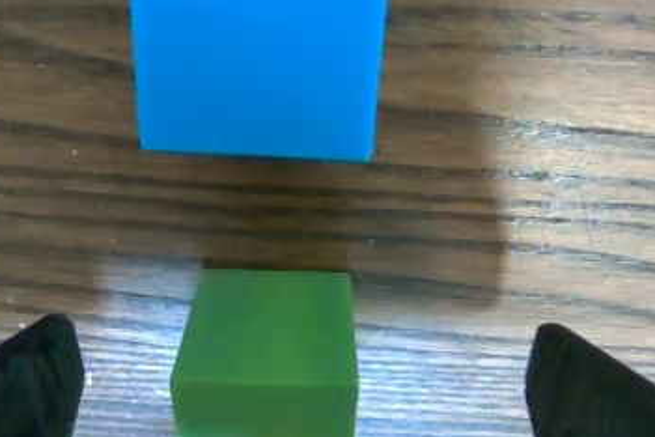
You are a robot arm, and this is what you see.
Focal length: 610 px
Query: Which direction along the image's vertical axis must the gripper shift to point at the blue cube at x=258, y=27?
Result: Up.
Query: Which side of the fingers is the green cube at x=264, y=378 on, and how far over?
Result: Left by 0.2 inches.
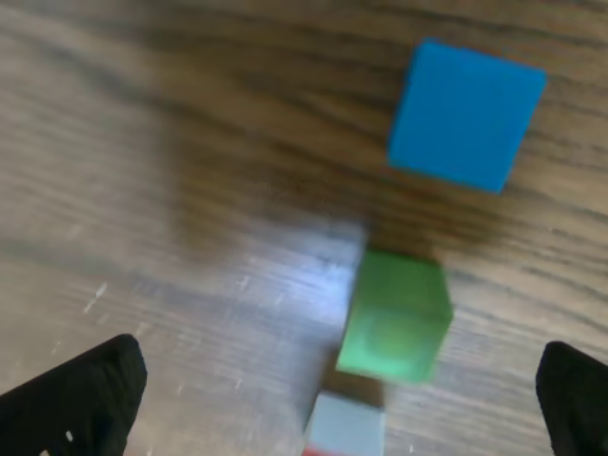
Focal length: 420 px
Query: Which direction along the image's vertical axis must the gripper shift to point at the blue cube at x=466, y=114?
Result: Up.
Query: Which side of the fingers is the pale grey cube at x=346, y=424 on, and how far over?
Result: Right by 0.1 inches.
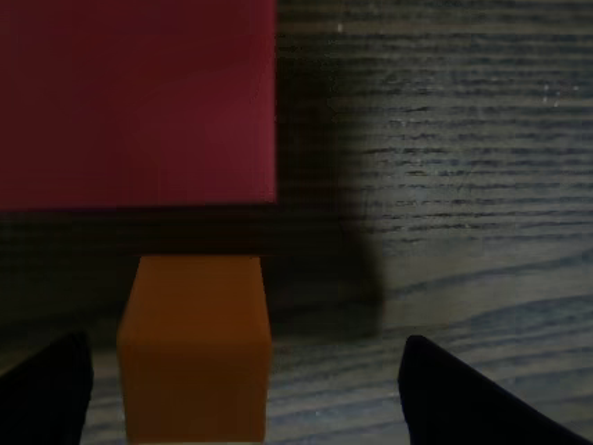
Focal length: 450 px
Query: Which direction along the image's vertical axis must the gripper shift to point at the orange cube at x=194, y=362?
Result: Up.
